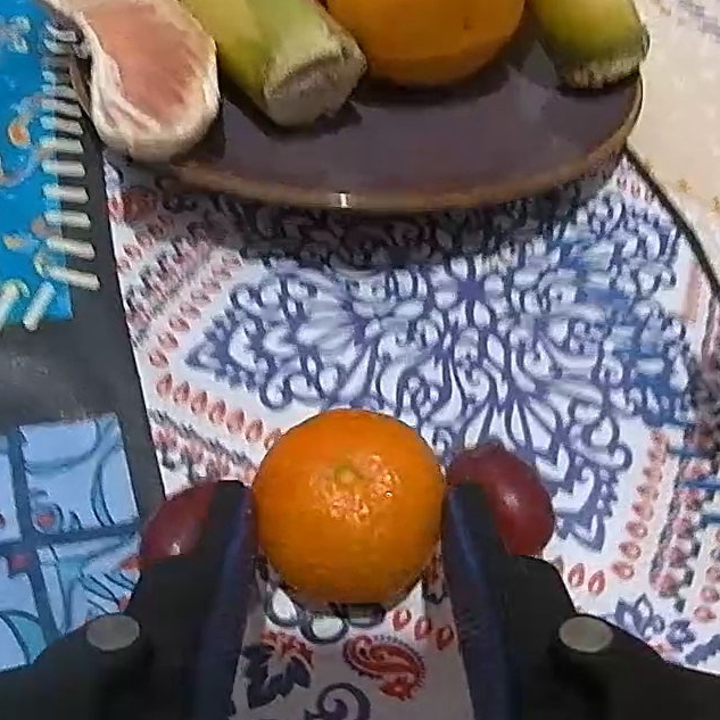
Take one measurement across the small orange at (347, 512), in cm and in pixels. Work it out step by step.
Actual size: about 3.5 cm
Opposite edges: (346, 602), (349, 410)
Apparent size = sqrt((349 - 346)^2 + (602 - 410)^2) = 192 px
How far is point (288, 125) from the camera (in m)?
0.20
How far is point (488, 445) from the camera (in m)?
0.15
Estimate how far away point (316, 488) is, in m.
0.12
